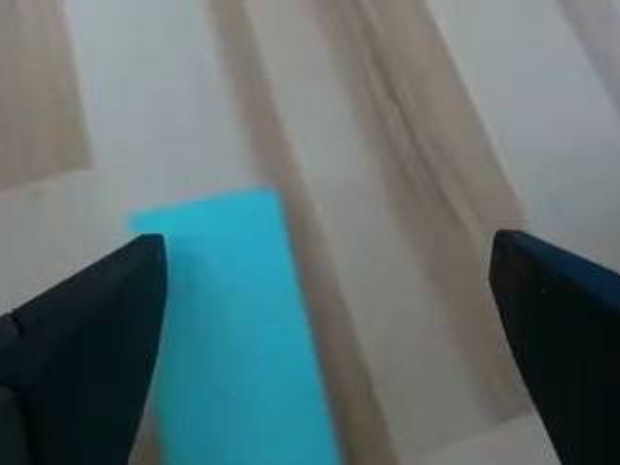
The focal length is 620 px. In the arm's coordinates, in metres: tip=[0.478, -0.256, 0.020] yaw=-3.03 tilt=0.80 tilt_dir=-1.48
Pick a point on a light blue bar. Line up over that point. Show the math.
Light blue bar: at (236, 349)
Going straight down, the gripper lands at: (320, 286)
Error right in the picture ≈ -0.017 m
Error up in the picture ≈ -0.014 m
Picture right, in the arm's axes = (cos(yaw), sin(yaw)) = (cos(-3.03), sin(-3.03)) = (-0.994, -0.111)
Picture up, in the arm's axes = (-sin(yaw), cos(yaw)) = (0.111, -0.994)
Move = error right × picture right + error up × picture up = -0.017 × (-0.994, -0.111) + (-0.014) × (0.111, -0.994) = (0.015, 0.016) m
Goal = tip + move = (0.478, -0.256) + (0.015, 0.016) = (0.493, -0.240) m
Distance to move = √(0.015² + 0.016²) = 0.022 m
Lined up to begin with (within 0.02 m)? 0.022 ≥ 0.02, so no
